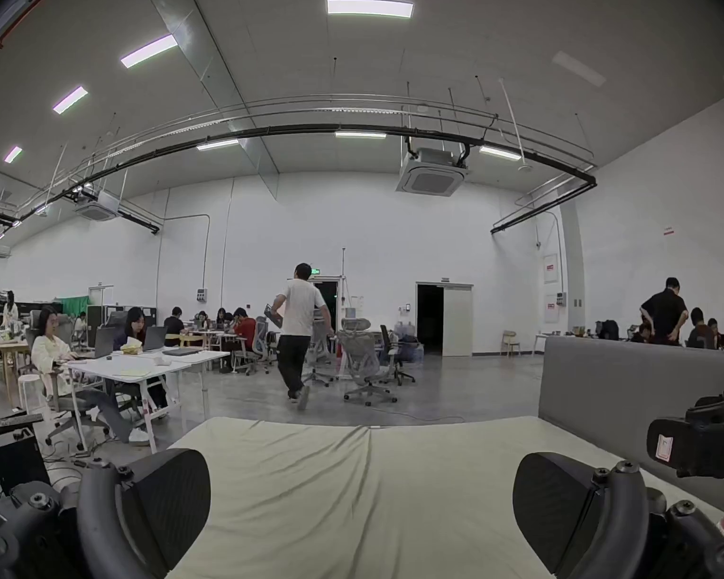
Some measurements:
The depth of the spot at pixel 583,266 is 5.5 m.
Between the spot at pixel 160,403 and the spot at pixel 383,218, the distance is 6.4 m.
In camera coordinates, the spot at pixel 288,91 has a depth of 3.6 m.
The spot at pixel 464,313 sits 6.9 m from the camera.
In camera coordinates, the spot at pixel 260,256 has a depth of 6.6 m.
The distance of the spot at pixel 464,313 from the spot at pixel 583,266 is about 3.6 m.
